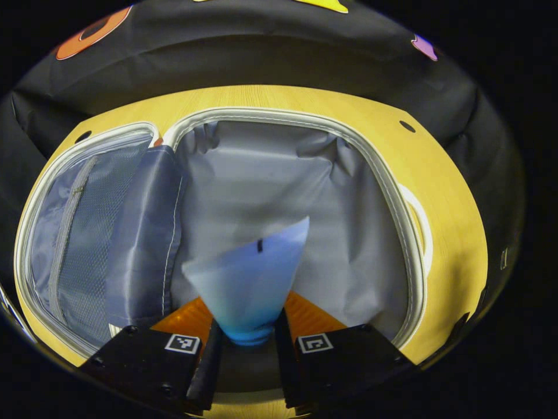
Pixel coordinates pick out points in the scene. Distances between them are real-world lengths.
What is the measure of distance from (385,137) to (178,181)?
389 millimetres

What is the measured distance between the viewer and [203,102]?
297mm

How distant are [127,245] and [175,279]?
0.057 metres

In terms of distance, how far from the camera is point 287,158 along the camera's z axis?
0.214m

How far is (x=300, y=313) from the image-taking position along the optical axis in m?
0.099

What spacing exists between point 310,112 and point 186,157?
0.890 feet

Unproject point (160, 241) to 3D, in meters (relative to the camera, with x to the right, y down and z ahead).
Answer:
(-0.084, 0.026, 0.110)

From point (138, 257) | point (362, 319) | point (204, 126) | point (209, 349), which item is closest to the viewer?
point (209, 349)

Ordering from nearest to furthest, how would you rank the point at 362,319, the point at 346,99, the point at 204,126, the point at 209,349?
the point at 209,349 → the point at 362,319 → the point at 204,126 → the point at 346,99

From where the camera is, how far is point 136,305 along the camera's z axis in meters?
0.070

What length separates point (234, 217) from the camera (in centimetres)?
16.8

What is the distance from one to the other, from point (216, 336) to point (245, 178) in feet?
0.543

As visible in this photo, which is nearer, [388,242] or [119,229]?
[119,229]

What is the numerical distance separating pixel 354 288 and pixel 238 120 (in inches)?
8.94

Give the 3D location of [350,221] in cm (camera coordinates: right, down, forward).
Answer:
(7.5, 1.4, 18.3)

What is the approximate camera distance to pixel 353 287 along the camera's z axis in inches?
6.11

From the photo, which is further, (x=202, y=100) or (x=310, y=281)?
(x=202, y=100)

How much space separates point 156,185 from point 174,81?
386 mm

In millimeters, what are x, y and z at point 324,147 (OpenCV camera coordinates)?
(56, -84, 207)

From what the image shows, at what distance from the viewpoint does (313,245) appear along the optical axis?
0.565 feet

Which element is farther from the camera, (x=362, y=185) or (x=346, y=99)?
(x=346, y=99)

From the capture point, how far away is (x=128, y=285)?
7.2 cm

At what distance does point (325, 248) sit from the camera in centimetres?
17.3
